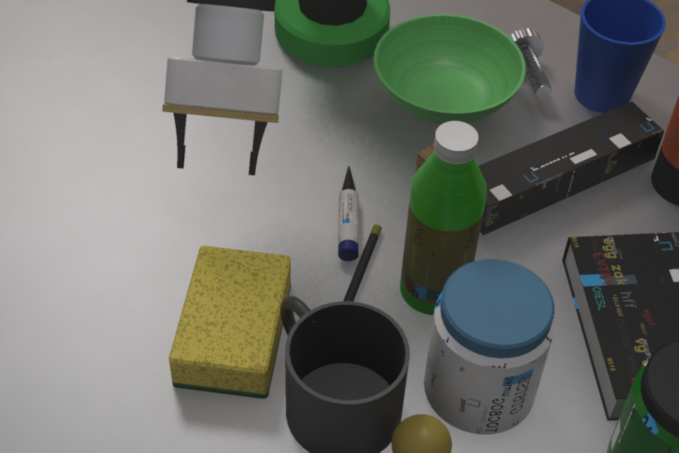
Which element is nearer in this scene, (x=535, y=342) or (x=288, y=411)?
(x=535, y=342)

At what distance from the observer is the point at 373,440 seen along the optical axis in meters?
0.791

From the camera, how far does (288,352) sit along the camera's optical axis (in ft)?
2.535

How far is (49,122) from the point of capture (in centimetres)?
102.8

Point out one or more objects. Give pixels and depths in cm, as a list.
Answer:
- pen (363, 263): 91.8 cm
- bowl (448, 67): 108.7 cm

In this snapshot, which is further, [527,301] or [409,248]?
[409,248]

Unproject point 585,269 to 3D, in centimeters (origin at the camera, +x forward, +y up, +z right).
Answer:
(89.2, -3.4, 19.6)

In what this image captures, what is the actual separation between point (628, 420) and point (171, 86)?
0.410m

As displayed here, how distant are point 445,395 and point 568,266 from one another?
0.623 feet

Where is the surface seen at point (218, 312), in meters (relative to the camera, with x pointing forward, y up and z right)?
(0.845, -0.065, -0.092)

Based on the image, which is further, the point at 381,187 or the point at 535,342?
the point at 381,187

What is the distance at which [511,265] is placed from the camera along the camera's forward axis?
0.786 meters

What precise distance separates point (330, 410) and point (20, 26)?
1.894 ft

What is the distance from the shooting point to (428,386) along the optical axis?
0.824 metres

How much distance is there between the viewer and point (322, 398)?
29.49 inches

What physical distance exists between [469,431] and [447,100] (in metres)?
0.362

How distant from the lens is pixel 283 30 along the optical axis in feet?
3.549

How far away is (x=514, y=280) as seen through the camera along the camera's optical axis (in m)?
0.778
